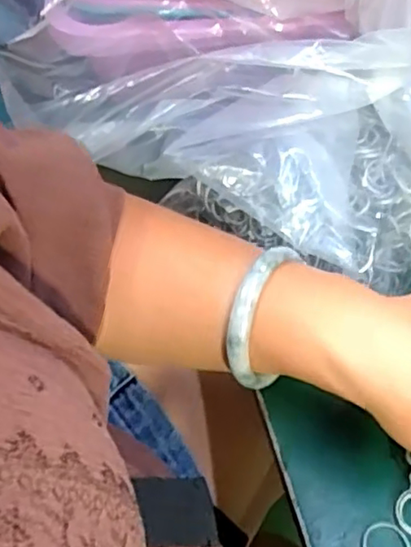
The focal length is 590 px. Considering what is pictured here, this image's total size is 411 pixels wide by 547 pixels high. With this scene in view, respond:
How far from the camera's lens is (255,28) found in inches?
14.38

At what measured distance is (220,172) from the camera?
332mm

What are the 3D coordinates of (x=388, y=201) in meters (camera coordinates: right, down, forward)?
(0.111, -0.044, 0.343)

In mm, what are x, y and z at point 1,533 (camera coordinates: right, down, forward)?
(-46, 59, 155)

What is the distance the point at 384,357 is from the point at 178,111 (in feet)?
0.604

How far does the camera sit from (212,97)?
33.7 cm

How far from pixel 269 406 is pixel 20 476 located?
17.8cm

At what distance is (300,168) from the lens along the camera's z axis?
31.5 centimetres

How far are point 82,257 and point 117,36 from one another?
0.175 metres

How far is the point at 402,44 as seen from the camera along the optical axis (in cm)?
31.0

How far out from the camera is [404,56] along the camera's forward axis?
0.316m

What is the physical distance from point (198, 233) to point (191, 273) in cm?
2.8

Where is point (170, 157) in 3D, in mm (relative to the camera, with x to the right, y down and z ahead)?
(-19, -70, 348)

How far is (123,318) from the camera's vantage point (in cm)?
29.6

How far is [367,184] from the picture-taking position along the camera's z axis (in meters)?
0.344

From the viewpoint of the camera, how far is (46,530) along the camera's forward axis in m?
0.168

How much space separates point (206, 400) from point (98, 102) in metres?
0.240
